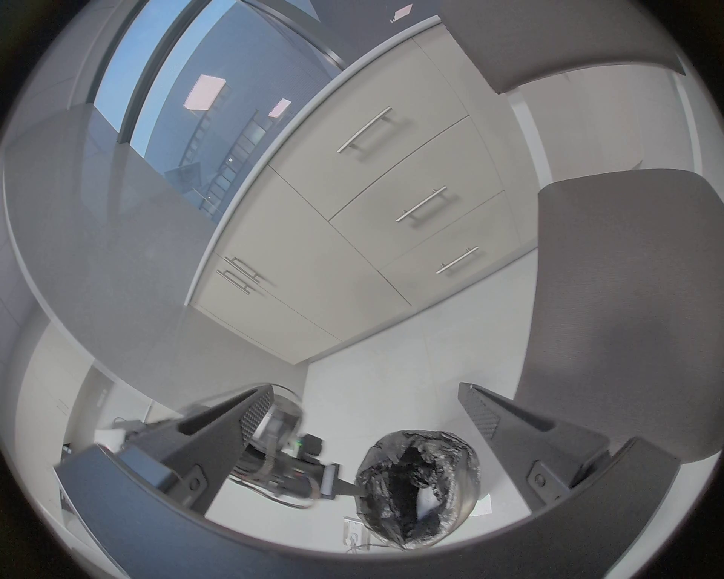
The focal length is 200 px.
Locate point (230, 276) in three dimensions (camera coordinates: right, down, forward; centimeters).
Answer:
(-49.6, -5.0, 65.1)

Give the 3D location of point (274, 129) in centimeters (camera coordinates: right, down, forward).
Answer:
(-41.6, -76.9, 72.2)

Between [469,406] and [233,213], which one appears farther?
[233,213]

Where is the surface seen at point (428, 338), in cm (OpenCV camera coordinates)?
(26.5, 19.0, 73.5)

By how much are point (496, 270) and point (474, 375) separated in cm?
41.8

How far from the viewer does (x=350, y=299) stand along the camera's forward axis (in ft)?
2.358

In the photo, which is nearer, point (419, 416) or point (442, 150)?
point (442, 150)

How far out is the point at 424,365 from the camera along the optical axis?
674mm

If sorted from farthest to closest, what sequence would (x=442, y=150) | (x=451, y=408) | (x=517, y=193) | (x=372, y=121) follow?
1. (x=451, y=408)
2. (x=517, y=193)
3. (x=442, y=150)
4. (x=372, y=121)

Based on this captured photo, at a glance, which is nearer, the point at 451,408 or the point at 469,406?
the point at 469,406

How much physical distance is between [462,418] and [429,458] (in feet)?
0.865

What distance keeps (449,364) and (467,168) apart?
0.597m

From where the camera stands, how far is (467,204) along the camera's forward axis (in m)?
0.466

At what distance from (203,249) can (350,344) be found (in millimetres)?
1016

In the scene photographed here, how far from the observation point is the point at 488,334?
22.45 inches

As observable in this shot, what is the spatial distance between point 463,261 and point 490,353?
0.309m

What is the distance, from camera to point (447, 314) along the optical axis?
2.422ft

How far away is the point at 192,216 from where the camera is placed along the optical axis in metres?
0.942

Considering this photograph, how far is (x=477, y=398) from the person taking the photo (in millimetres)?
77

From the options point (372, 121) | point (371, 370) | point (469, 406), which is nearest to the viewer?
point (469, 406)

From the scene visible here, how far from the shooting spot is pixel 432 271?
623mm

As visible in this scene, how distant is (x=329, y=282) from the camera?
66.4cm

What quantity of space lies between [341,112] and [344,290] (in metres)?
0.526
